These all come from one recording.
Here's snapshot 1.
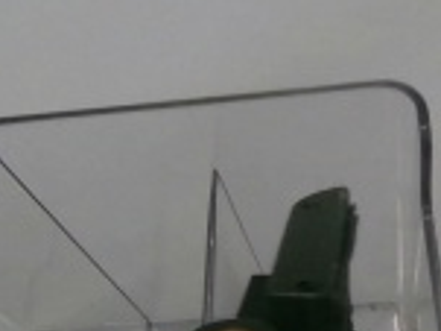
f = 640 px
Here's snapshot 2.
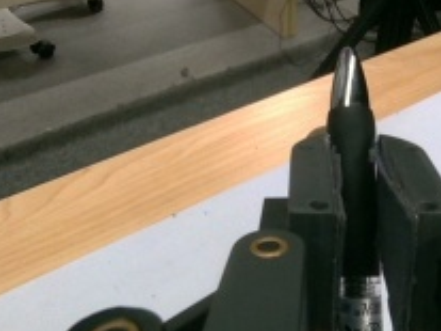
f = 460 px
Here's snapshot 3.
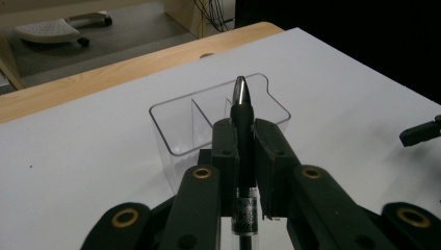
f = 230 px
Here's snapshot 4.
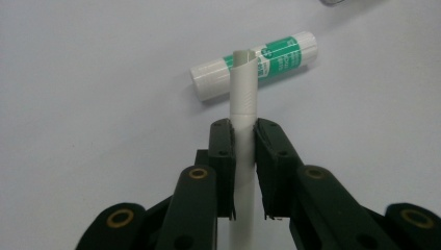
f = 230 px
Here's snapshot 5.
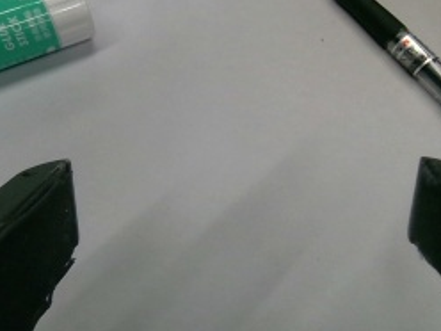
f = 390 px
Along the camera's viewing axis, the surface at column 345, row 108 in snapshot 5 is 16 centimetres out.
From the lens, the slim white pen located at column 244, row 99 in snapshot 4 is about 10 centimetres away.
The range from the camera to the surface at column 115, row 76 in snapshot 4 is 19 centimetres.
